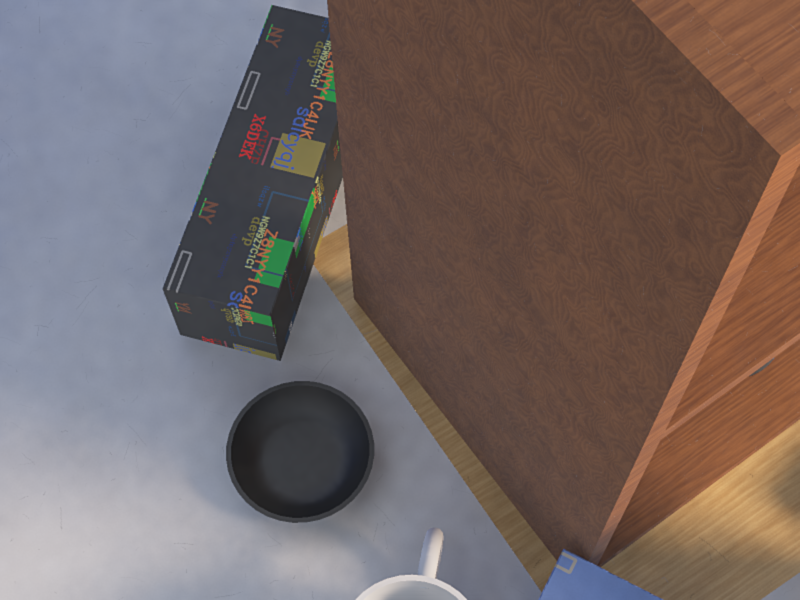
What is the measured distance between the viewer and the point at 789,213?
64.5 cm

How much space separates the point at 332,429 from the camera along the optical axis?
87.3cm

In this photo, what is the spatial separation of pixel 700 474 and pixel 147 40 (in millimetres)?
486

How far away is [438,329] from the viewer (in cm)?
77.5

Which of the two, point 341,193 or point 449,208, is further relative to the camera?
point 341,193

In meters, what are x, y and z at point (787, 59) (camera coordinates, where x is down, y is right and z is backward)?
(-0.066, 0.107, -0.387)

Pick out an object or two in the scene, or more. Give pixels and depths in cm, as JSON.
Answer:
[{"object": "box", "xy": [263, 195], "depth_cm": 86.3}]

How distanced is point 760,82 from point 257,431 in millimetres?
539

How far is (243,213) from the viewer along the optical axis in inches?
33.79

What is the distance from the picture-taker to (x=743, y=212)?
408 mm

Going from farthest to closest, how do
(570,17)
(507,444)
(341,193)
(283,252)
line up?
(341,193) → (283,252) → (507,444) → (570,17)

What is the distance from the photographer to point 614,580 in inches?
30.08

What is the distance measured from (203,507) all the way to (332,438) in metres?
0.09

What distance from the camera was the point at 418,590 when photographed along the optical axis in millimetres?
768

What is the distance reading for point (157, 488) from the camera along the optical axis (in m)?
0.86

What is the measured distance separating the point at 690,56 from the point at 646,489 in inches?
19.66

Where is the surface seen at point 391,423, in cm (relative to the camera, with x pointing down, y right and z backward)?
(7.7, -0.5, -87.9)

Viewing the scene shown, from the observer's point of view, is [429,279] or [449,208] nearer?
[449,208]
